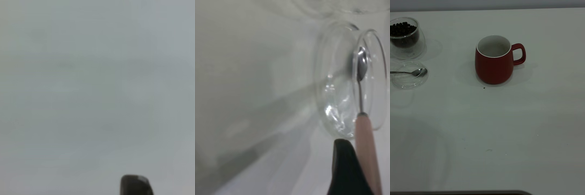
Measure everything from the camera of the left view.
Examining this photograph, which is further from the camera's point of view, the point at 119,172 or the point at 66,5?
the point at 66,5

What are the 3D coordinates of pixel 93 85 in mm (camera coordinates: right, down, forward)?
(-5, -14, 517)

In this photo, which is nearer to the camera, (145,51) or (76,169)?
(76,169)

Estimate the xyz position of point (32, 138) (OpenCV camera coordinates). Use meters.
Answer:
(-0.073, 0.046, 0.479)

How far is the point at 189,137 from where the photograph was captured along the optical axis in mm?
498

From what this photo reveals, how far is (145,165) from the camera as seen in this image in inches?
18.82

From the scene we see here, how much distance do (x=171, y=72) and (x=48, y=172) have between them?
7.75 inches

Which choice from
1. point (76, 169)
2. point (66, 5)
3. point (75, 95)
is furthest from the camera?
point (66, 5)

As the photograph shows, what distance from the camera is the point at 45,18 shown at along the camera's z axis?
1.823 feet

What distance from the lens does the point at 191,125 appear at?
50.5cm

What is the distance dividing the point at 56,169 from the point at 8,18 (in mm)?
212

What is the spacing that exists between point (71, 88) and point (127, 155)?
0.104m

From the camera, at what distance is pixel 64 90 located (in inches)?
20.10

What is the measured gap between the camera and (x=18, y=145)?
0.474 meters

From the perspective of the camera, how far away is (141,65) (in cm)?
53.7

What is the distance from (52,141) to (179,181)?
14.4cm

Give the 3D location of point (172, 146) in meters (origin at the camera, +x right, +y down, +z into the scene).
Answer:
(0.084, 0.055, 0.491)

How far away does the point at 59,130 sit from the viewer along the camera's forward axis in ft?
1.597

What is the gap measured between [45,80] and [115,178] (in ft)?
0.471

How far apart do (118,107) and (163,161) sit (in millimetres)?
79

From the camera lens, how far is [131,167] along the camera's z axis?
0.475 metres

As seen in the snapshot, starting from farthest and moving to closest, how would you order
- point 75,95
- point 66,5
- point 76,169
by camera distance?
point 66,5
point 75,95
point 76,169
